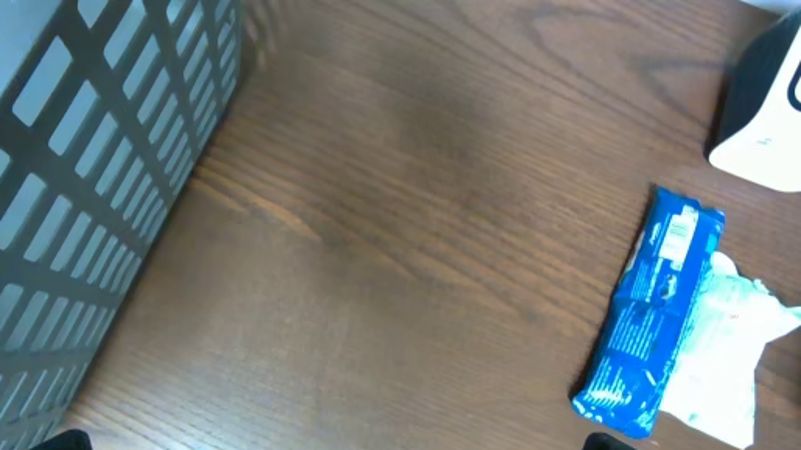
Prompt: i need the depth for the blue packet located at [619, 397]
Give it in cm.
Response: The blue packet located at [619, 397] lies at roughly 36.2cm from the camera.

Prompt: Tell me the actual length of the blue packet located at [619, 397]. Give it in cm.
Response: In real life, the blue packet located at [619, 397] is about 18.8cm long.

